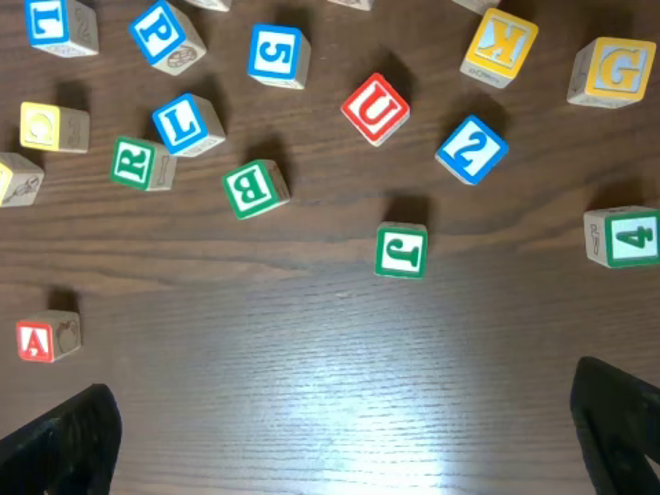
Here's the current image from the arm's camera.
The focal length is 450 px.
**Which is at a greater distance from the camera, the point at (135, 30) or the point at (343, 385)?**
the point at (343, 385)

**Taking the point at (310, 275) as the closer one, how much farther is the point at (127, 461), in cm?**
5.1 cm

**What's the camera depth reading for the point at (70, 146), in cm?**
31.0 cm

